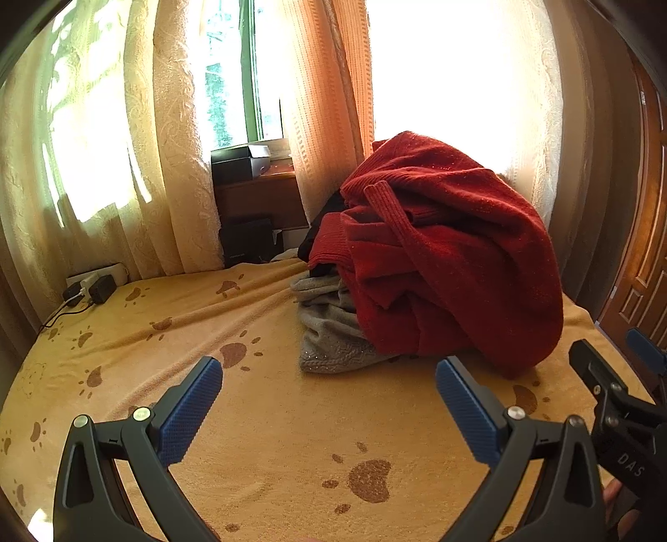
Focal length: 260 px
Is the red knitted sweater located at (450, 258) nearer to the point the photo was taken from than the grey knitted garment located at (334, 334)? Yes
How far away does the wooden nightstand located at (259, 195) sit from the point where this was shot in cm? Roughly is fine. Number only. 43
Tell me the distance between pixel (385, 484) and the yellow paw-print blanket located at (267, 438). Use cm. Roughly is fine. Number only. 12
how far behind pixel (385, 484), depth-wise, is pixel (145, 315) in cm? Roughly is fine. Number only. 20
Let me know the depth of the yellow paw-print blanket located at (267, 438). Use cm. Roughly is fine. Number only. 21
how far away is pixel (240, 450) from the camera in this shot
Use cm. Roughly is fine. Number only. 20
Okay, pixel (143, 337) versus pixel (478, 122): which one's closer to the camera? pixel (143, 337)
